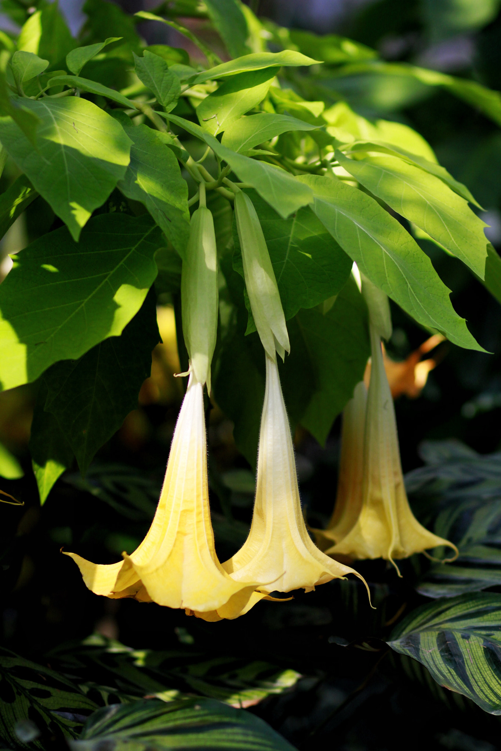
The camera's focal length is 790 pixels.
Input: I need the width of the yellow angel's trumpet flower at (185,481).
Output: around 10.6 centimetres
Input: Need to know how long the yellow angel's trumpet flower at (185,481) is before moving on.
Output: around 27.5 centimetres
